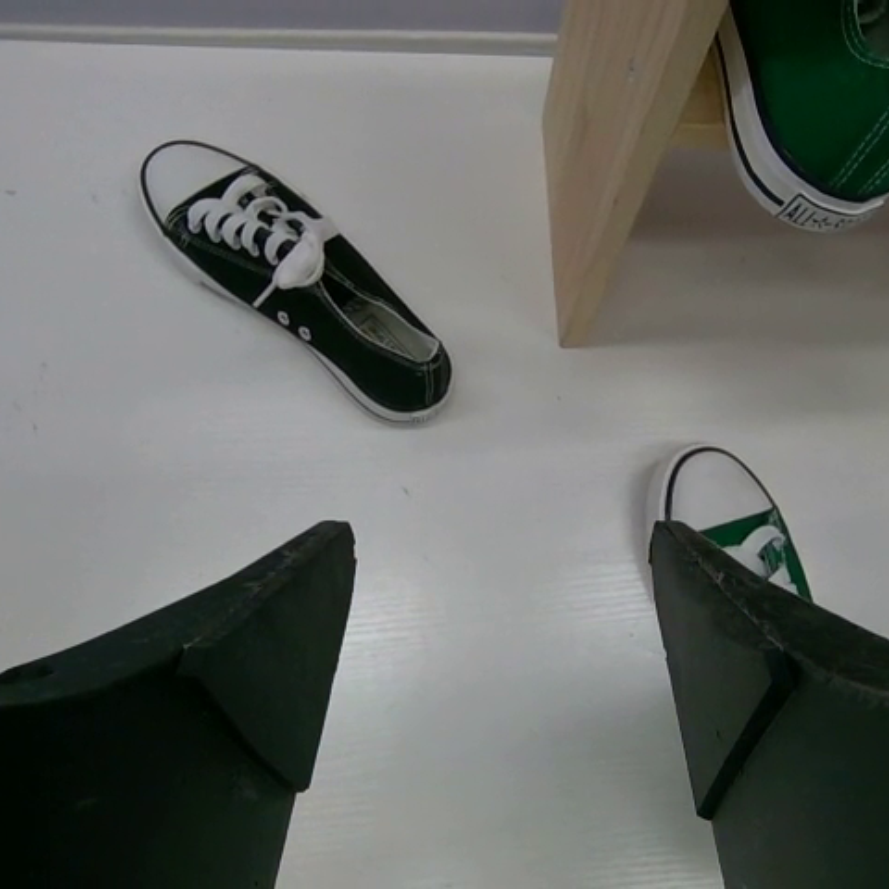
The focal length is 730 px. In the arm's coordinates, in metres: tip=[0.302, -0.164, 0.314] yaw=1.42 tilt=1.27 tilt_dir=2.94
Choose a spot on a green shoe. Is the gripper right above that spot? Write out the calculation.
Green shoe: pixel (839, 84)
Where the gripper would land: (450, 667)
Error right in the image ≈ 0.125 m
Error up in the image ≈ 0.181 m
Image right, in the arm's axes = (cos(yaw), sin(yaw)) = (cos(1.42), sin(1.42)) = (0.150, 0.989)
Image up, in the arm's axes = (-sin(yaw), cos(yaw)) = (-0.989, 0.150)
Move = error right · image right + error up · image up = 0.125 · (0.150, 0.989) + 0.181 · (-0.989, 0.150) = (-0.160, 0.151) m
Target = tip + move = (0.302, -0.164) + (-0.160, 0.151) = (0.142, -0.013) m
Length of the move = √((-0.160)² + 0.151²) = 0.220 m
Lined up (within 0.02 m)? 0.220 ≥ 0.02, so no
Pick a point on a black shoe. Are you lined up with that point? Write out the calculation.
Black shoe: pixel (250, 239)
Where the gripper would land: (450, 667)
Error right in the image ≈ -0.126 m
Error up in the image ≈ 0.232 m
Image right, in the arm's axes = (cos(yaw), sin(yaw)) = (cos(1.42), sin(1.42)) = (0.150, 0.989)
Image up, in the arm's axes = (-sin(yaw), cos(yaw)) = (-0.989, 0.150)
Move = error right · image right + error up · image up = -0.126 · (0.150, 0.989) + 0.232 · (-0.989, 0.150) = (-0.248, -0.090) m
Target = tip + move = (0.302, -0.164) + (-0.248, -0.090) = (0.054, -0.254) m
Length of the move = √((-0.248)² + (-0.090)²) = 0.264 m
Lined up (within 0.02 m)? 0.264 ≥ 0.02, so no
